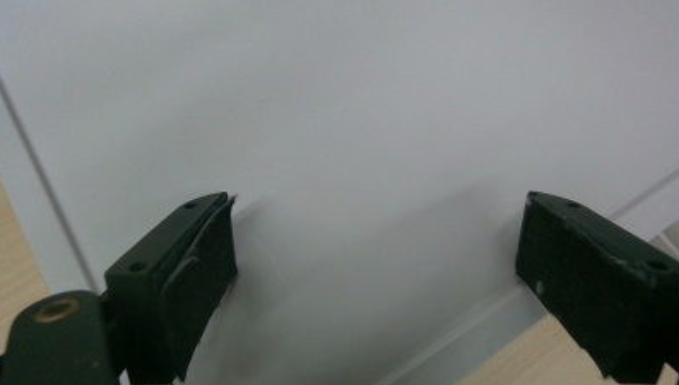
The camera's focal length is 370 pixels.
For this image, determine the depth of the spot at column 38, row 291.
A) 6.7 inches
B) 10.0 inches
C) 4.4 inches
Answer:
B
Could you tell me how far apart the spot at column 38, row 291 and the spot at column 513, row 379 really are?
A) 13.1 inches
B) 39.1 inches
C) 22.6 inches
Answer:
A
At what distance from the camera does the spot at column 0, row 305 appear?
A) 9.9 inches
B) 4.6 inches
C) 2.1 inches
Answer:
A
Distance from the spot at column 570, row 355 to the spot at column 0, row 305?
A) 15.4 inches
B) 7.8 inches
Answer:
A
